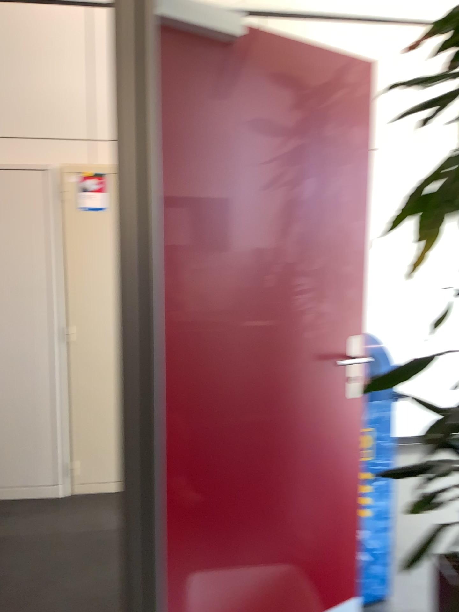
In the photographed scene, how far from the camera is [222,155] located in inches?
59.2

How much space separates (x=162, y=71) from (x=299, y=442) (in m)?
1.24

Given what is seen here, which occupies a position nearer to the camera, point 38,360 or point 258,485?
point 258,485

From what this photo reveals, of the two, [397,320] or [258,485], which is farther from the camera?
[397,320]

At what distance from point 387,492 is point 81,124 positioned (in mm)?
2754

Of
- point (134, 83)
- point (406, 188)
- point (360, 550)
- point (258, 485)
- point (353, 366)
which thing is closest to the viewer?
point (134, 83)

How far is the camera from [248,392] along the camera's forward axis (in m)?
1.63

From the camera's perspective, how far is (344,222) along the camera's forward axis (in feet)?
5.84

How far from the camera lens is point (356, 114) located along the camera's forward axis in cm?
176

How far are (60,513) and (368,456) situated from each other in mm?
1734

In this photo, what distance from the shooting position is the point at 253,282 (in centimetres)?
160

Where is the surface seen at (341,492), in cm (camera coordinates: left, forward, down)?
(-41, 189, 70)

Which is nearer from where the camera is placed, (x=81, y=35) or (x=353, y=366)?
(x=353, y=366)

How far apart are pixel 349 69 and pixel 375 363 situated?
3.61 ft

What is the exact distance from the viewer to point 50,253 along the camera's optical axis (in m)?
2.83

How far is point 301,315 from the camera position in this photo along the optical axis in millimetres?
1713

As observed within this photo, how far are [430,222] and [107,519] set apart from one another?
235cm

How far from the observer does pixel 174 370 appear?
1.49 m

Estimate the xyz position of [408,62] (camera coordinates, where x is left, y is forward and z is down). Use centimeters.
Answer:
(-118, 338, -160)

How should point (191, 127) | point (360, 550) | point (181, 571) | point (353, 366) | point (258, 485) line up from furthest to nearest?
point (360, 550) > point (353, 366) > point (258, 485) > point (181, 571) > point (191, 127)

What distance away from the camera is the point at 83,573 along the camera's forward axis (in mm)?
2244

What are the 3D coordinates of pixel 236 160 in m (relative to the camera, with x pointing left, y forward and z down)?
(-0.02, 1.53, -0.43)

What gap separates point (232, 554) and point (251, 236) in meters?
1.02
